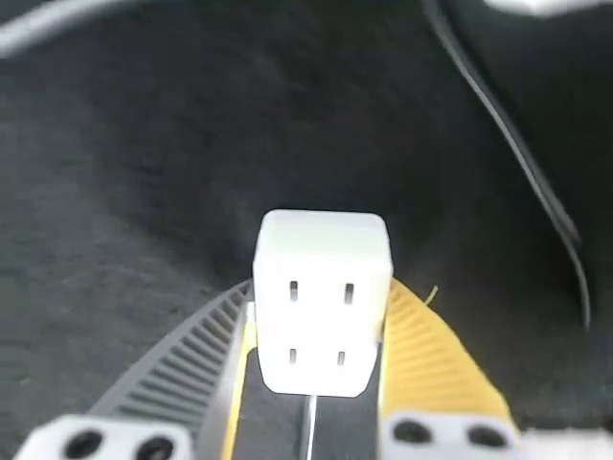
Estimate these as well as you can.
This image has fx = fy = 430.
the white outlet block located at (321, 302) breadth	3 cm.
